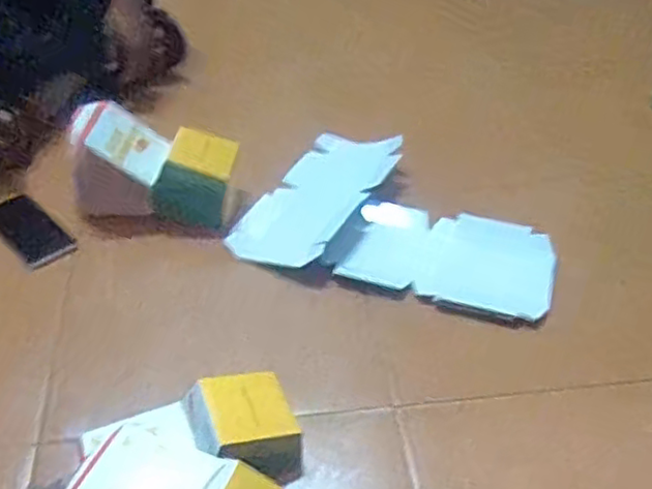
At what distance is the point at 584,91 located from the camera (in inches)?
60.54

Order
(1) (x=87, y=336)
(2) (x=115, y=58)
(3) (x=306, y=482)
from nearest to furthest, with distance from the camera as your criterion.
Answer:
(3) (x=306, y=482) → (1) (x=87, y=336) → (2) (x=115, y=58)

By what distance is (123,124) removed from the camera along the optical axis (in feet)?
3.223

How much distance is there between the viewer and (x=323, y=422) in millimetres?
739

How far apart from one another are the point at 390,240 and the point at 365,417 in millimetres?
297

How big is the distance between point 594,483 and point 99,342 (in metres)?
0.612

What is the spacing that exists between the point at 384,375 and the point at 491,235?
0.287 metres

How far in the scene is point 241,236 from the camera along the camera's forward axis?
3.176 feet

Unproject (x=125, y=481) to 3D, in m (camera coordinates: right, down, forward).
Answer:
(-0.190, 0.226, 0.624)

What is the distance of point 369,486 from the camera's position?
2.229ft

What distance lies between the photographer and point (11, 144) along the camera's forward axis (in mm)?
1073

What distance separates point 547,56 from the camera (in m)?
1.585

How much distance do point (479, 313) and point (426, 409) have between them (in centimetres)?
16.0

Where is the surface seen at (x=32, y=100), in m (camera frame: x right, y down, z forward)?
(-0.465, -0.226, 1.089)

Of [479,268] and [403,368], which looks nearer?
[403,368]

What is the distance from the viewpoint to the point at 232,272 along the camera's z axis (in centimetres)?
92.5

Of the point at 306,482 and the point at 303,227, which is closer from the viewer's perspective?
the point at 306,482

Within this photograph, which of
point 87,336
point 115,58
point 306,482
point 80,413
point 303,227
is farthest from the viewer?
point 115,58

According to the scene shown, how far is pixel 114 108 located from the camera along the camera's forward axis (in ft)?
3.272

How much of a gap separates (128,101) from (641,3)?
3.699 ft

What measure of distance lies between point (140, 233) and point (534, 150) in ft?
3.122

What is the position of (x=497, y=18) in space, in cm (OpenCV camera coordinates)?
(40.0, -52.4, 161.6)

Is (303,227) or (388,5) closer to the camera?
(303,227)
